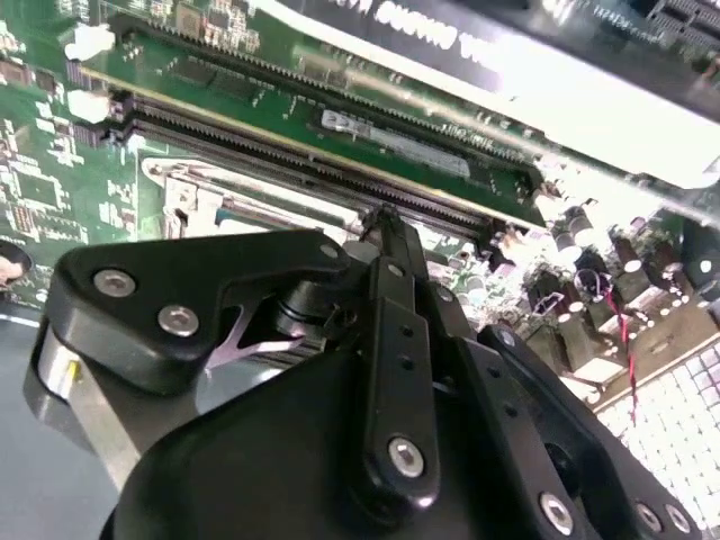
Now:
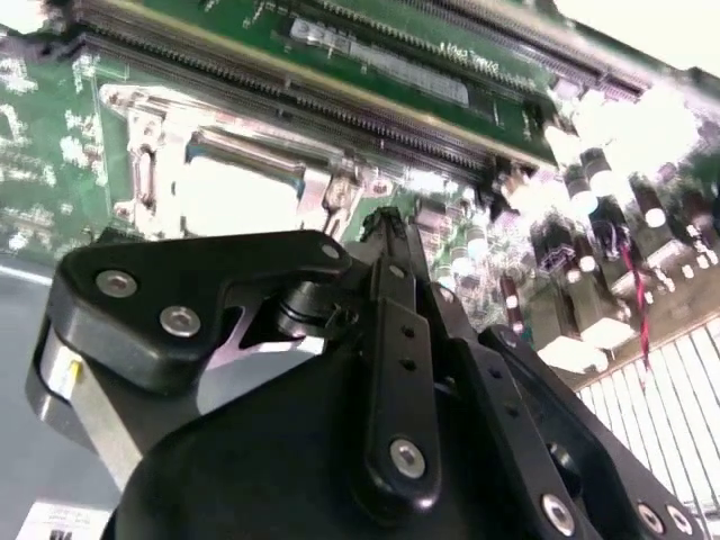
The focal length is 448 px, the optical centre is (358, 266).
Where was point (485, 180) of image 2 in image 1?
[483, 236]
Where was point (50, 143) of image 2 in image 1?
[89, 208]
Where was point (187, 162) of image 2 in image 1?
[216, 224]
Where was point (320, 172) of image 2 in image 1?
[335, 231]
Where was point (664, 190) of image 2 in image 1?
[638, 242]
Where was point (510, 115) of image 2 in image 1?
[504, 184]
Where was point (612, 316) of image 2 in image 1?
[601, 355]
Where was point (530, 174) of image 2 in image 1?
[523, 233]
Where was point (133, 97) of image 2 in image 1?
[171, 169]
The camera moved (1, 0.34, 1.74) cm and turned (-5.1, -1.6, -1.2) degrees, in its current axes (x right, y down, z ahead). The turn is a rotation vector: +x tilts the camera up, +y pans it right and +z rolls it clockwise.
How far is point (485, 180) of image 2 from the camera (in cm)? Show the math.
Same point in image 1: (483, 236)
Lens distortion: small
Corrected for the turn = (483, 236) rotated by (5.1, 1.6, 1.2) degrees = (499, 198)
Disparity in y = 198 − 180 = 18 px
Pixels from centre = 198 − 266 = -68 px
Depth = (focal length × move down − pixels from centre × move ahead) ÷ disparity = (448 × 0.34 − (-68) × 1.74) ÷ 18 = (152.32 − (-118.32)) ÷ 18 = 270.64 ÷ 18 = 15.0 cm
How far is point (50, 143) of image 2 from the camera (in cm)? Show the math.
Same point in image 1: (89, 208)
Lens distortion: small
Corrected for the turn = (89, 208) rotated by (5.1, 1.6, 1.2) degrees = (103, 163)
Disparity in x = 103 − 50 = 53 px
Pixels from centre = 103 − 358 = -255 px
Depth = (focal length × move right − pixels from centre × move ahead) ÷ disparity = (448 × 1 − (-255) × 1.74) ÷ 53 = (448 − (-443.7)) ÷ 53 = 891.7 ÷ 53 = 16.8 cm
